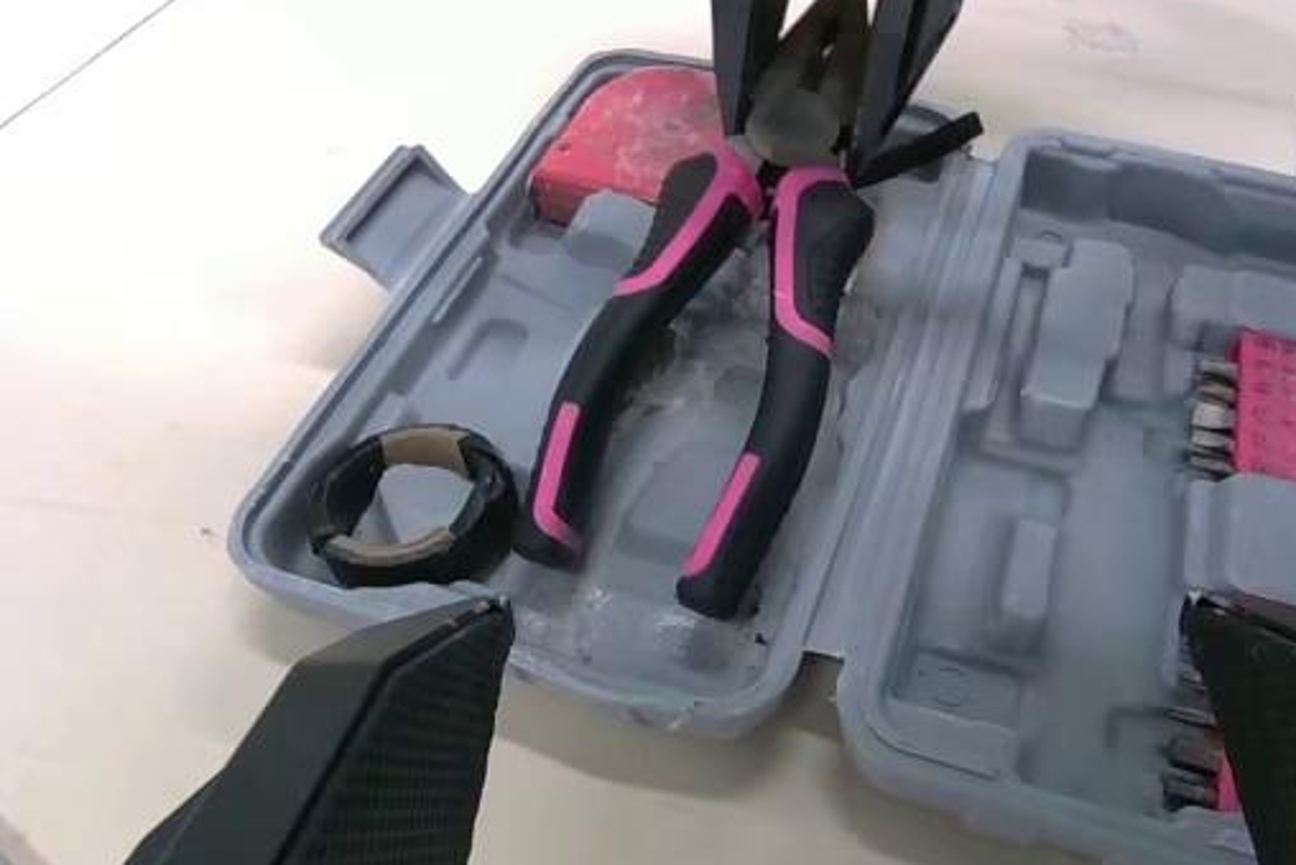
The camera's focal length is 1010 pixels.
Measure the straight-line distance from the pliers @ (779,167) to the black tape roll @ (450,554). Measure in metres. Roughly 0.11 m.
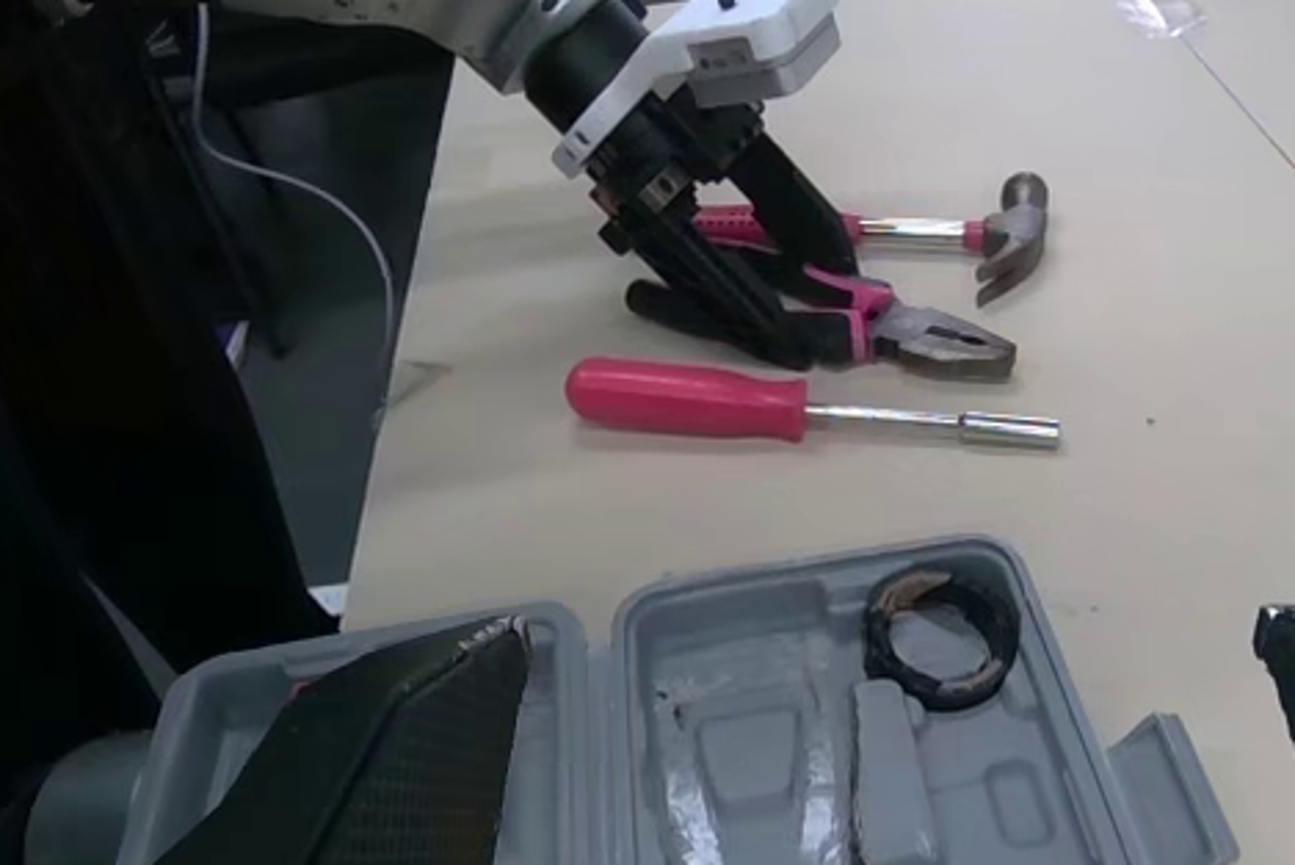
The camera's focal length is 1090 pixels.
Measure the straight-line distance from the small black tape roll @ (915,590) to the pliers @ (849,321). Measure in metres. Roughly 0.13 m.
